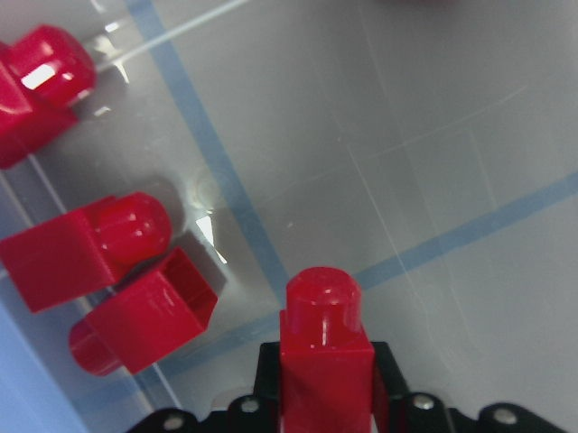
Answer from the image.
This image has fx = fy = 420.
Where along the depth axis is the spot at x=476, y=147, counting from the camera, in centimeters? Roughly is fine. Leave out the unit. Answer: 19
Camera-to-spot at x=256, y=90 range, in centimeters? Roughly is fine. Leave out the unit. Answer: 18
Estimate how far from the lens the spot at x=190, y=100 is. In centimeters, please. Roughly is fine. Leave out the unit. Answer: 18
